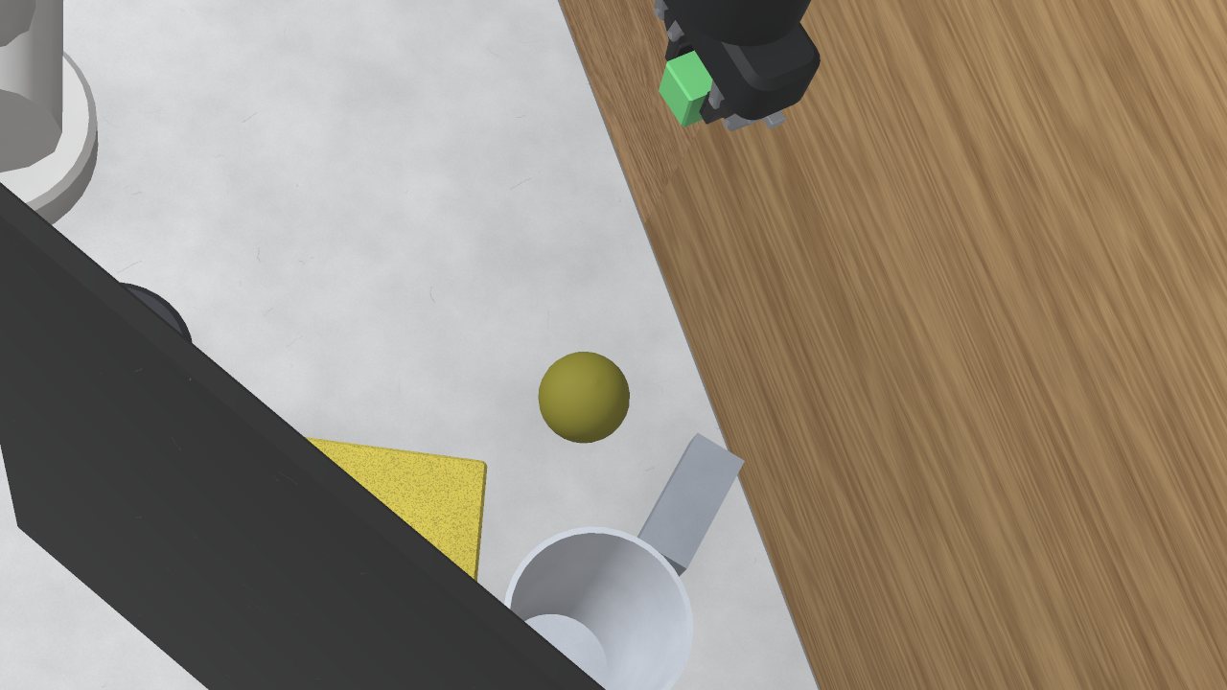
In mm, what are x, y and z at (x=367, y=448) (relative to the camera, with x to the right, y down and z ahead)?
(-125, 53, 924)

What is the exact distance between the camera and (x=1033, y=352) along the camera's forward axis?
1.35m

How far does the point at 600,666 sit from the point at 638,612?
0.06 m

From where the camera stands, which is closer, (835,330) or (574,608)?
(574,608)

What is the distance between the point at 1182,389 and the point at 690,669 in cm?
43.1

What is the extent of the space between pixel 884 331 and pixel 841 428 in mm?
151

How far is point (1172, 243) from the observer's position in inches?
46.00

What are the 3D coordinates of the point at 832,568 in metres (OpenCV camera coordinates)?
(0.212, 0.217, 1.764)

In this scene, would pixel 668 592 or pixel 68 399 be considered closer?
pixel 68 399

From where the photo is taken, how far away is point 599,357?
965mm

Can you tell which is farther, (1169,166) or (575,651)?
(1169,166)

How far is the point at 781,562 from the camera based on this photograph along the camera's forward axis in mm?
1876

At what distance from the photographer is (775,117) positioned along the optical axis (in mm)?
922

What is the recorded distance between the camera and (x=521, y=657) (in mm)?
454

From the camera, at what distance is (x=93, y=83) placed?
1.00m

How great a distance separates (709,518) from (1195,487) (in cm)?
40.5

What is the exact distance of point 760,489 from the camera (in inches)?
74.14
